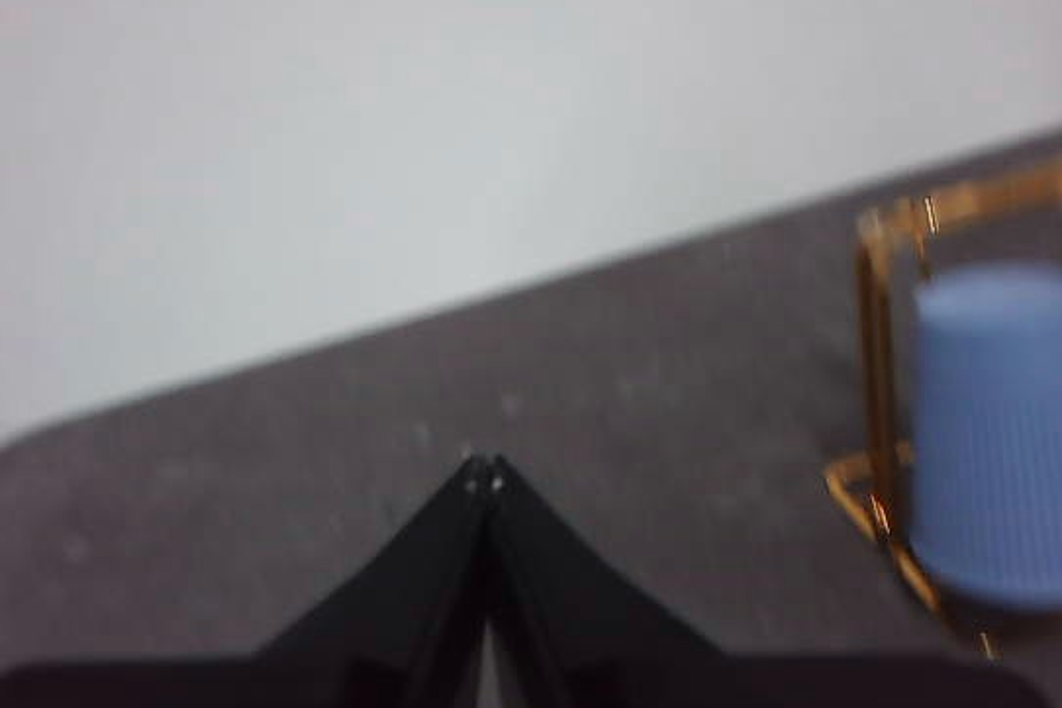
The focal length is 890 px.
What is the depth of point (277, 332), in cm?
77.1
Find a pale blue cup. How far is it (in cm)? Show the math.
Pixel: (1004, 501)
Edges: (1003, 263), (1003, 605)
Apparent size = 605 - 263 = 342 px
True size ≈ 12.6 cm
Depth = focal length × true size / apparent size = 890 × 12.6 / 342 = 32.8 cm
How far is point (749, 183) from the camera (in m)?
0.793
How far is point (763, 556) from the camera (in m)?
0.441
